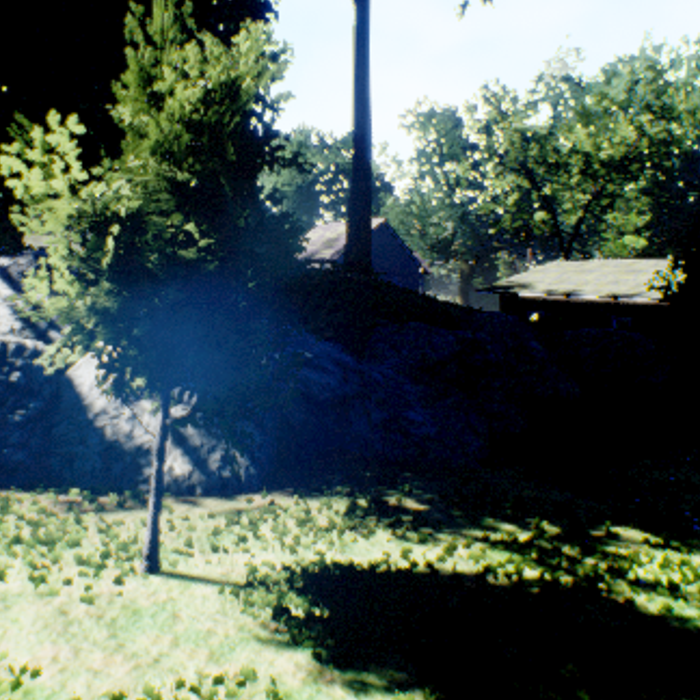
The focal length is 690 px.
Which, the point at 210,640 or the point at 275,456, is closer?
the point at 210,640

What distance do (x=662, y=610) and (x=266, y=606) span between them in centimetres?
357

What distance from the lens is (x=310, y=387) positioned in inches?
424

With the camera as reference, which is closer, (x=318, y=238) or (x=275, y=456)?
(x=275, y=456)

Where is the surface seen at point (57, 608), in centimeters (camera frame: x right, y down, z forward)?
(-231, 200, 538)

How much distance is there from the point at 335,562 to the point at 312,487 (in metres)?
2.64

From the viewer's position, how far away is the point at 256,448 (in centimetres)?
972

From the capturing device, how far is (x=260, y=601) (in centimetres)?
580

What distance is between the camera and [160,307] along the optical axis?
18.7ft

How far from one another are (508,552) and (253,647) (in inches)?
142

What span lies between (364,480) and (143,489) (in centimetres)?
321

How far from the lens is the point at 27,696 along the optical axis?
4.25 meters

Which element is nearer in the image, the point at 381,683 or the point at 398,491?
the point at 381,683

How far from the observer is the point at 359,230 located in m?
18.4

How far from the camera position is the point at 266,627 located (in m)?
5.55

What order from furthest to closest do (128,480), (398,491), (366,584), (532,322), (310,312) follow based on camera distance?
1. (532,322)
2. (310,312)
3. (398,491)
4. (128,480)
5. (366,584)

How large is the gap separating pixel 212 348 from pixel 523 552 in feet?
13.5

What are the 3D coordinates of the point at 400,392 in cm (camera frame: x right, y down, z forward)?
(78, 67, 1207)

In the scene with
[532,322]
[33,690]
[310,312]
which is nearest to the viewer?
[33,690]

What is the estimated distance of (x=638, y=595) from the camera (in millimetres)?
7176

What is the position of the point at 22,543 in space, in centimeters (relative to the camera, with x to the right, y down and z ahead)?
(-316, 185, 650)

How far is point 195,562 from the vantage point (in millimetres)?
6600

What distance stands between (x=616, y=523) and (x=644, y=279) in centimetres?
2929
